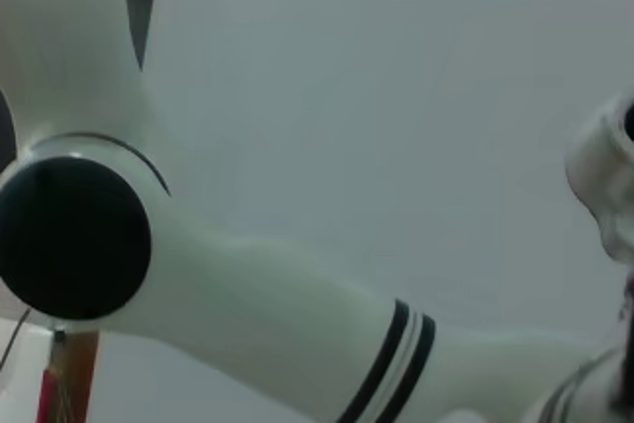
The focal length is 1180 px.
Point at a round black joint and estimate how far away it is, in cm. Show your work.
Location: (71, 235)
Edges: (69, 157), (69, 320)
Size in the image = 320 - 157 = 163 px
Real size ~ 5.3 cm
Depth = focal length * real size / size in the image = 1180 * 5.3 / 163 = 38.4 cm
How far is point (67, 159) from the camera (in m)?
0.382
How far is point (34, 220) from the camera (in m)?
0.382
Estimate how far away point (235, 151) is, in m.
0.704
